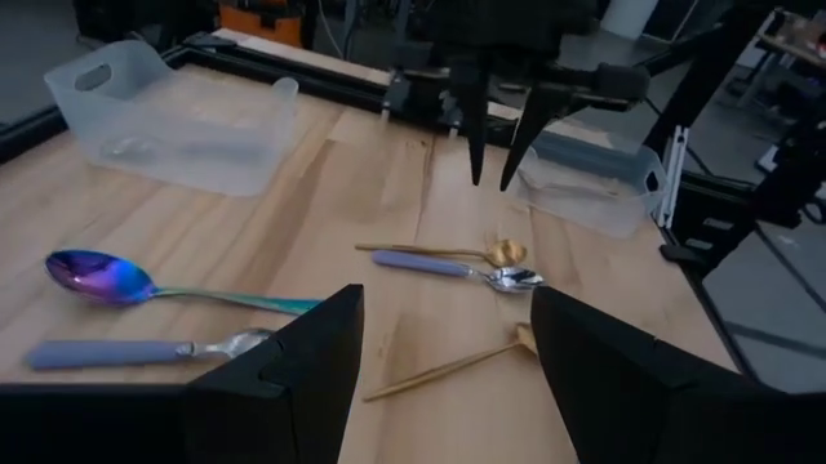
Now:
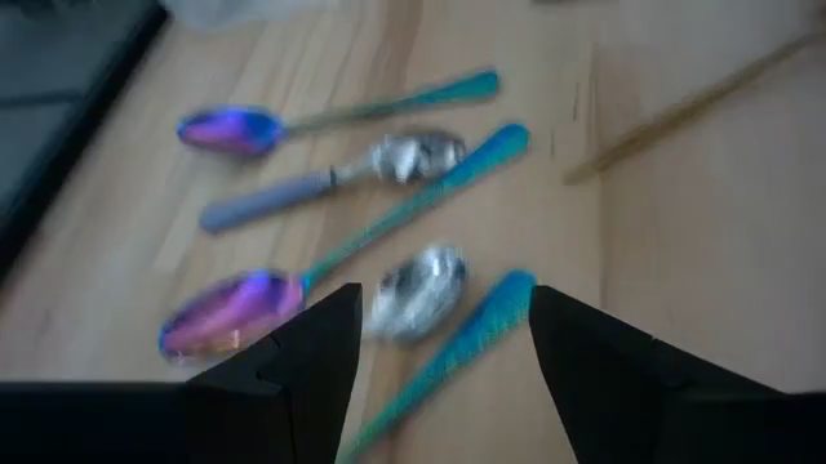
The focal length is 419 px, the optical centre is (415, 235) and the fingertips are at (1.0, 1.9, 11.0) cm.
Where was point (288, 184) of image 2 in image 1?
[140, 344]
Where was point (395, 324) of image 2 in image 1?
out of view
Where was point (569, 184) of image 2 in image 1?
[367, 401]
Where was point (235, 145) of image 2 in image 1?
[104, 294]
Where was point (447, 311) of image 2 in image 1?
out of view
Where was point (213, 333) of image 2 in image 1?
out of view
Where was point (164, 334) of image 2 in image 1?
out of view
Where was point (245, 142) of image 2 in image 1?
[115, 295]
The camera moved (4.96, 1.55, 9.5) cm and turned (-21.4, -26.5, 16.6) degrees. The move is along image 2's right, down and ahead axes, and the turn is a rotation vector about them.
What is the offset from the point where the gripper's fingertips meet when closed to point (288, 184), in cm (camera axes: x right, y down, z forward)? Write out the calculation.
Match in image 1: (140, 344)
Lens distortion: small
Corrected for the turn = (140, 344) rotated by (21.4, 26.5, -16.6) degrees = (383, 215)
Disparity in x = 383 - 288 = 95 px
Pixels from centre = 383 - 415 = -32 px
Depth = (focal length * move right - pixels from centre * move ahead) / disparity = (419 * 4.96 - (-32) * 9.5) / 95 = (2078.24 - (-304)) / 95 = 2382.24 / 95 = 25.1 cm
Right of the camera = (x - centre x) * depth / focal length = (288 - 415) * 25.1 / 419 = -7.6 cm
Down from the camera = (y - centre y) * depth / focal length = (184 - 235) * 25.1 / 419 = -3.1 cm
Offset = (right, down, depth) - fingertips = (-7.6, -3.1, 25.1) - (1.0, 1.9, 11.0) = (-8.6, -5.0, 14.1) cm
Between the fingers? no
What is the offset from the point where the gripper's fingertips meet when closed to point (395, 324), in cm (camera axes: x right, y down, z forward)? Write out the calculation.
Match in image 1: out of view, so can't triangulate
Depth by eye ≈ 17.9 cm
Right of the camera = (x - centre x) * depth / focal length = (395 - 415) * 17.9 / 419 = -0.9 cm
Down from the camera = (y - centre y) * depth / focal length = (324 - 235) * 17.9 / 419 = 3.8 cm
Offset = (right, down, depth) - fingertips = (-0.9, 3.8, 17.9) - (1.0, 1.9, 11.0) = (-1.9, 1.9, 6.9) cm
Between the fingers? no
